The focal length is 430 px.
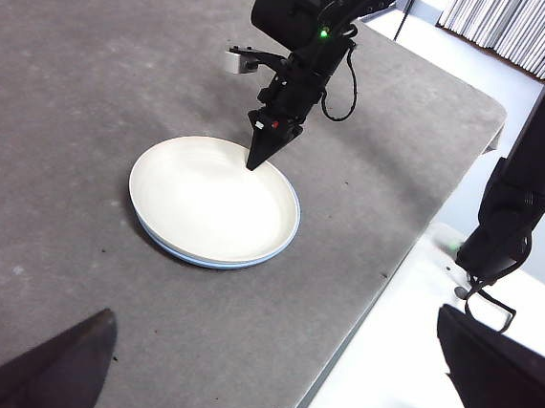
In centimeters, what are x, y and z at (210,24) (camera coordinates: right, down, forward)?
(-12.2, -35.7, 87.7)

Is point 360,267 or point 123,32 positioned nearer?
point 360,267

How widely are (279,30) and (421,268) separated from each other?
0.34m

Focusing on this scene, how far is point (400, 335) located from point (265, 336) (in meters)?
0.15

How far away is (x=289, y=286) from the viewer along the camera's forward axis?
0.50 m

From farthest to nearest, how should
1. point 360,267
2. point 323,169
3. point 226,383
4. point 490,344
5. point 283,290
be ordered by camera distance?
point 323,169 → point 360,267 → point 283,290 → point 226,383 → point 490,344

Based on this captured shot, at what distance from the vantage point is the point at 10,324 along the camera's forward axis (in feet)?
1.30

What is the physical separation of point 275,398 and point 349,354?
95 mm

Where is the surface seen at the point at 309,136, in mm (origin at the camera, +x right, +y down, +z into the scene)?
(60, -110, 704)

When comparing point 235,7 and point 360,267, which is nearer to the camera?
point 360,267

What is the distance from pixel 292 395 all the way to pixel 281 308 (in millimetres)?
93

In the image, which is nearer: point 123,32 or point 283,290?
point 283,290

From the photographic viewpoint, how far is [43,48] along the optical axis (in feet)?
2.27

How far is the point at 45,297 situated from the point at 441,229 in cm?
50.4

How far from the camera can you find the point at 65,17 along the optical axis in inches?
30.23

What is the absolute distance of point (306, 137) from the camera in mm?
700

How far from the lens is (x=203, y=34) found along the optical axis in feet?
2.77

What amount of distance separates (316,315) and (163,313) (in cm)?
16.4

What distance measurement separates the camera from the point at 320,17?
0.46 metres

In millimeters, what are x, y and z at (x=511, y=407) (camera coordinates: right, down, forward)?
(48, 41, 87)

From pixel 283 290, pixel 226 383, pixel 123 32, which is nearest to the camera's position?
pixel 226 383

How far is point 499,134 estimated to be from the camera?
0.90 metres

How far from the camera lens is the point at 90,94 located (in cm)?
64.5
